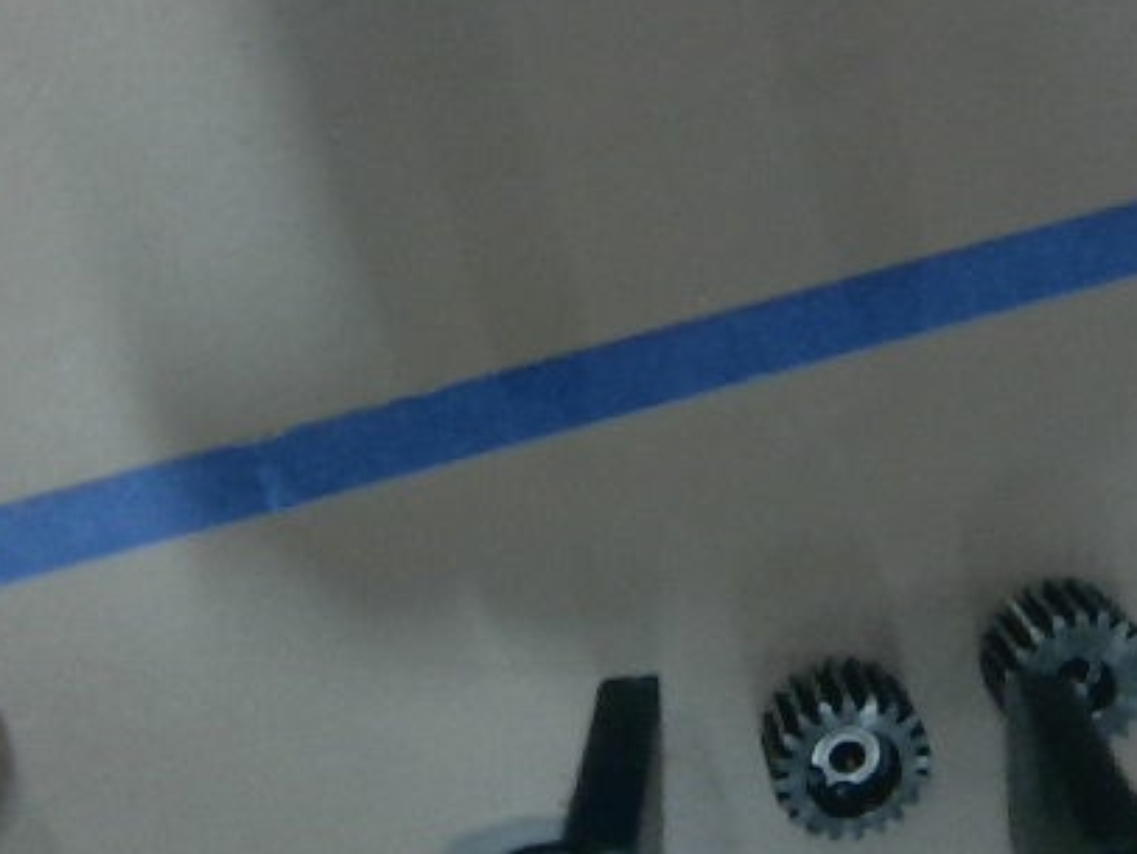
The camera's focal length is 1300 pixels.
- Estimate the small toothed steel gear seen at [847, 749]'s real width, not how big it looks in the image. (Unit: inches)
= 0.8
